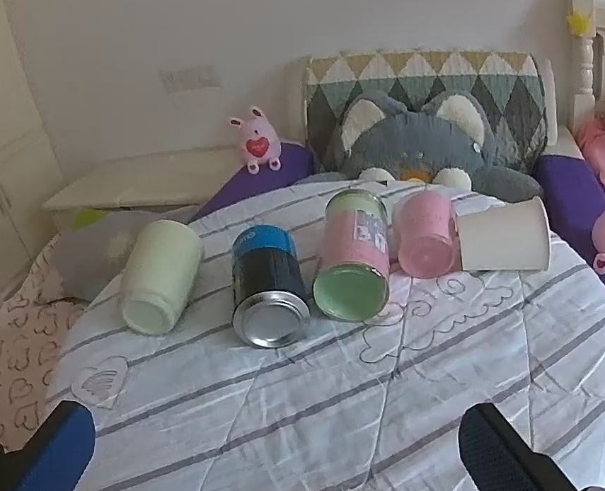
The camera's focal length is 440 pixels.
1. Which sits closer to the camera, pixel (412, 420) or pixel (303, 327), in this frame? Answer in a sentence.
Between pixel (412, 420) and pixel (303, 327), the lens is nearest to pixel (412, 420).
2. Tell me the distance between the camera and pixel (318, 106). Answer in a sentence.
From the look of it, pixel (318, 106) is 46.9 in from the camera.
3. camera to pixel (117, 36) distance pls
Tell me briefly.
The camera sees pixel (117, 36) at a depth of 58.7 in.
